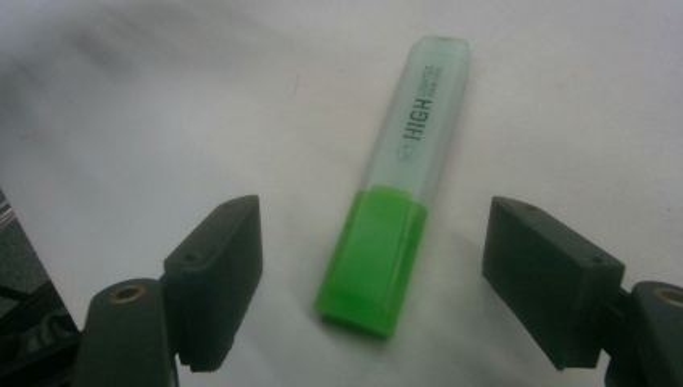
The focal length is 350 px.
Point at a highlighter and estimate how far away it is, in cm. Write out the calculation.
Pixel: (398, 189)
Opposite edges: (366, 170), (434, 193)
Size in pixels = sqrt((434 - 366)**2 + (193 - 170)**2) = 72 px
Actual size ~ 2.4 cm
Distance from the camera = focal length * actual size / size in pixels = 350 * 2.4 / 72 = 11.7 cm
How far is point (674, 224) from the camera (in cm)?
10.7
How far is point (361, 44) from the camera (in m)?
0.17
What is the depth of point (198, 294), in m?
0.06
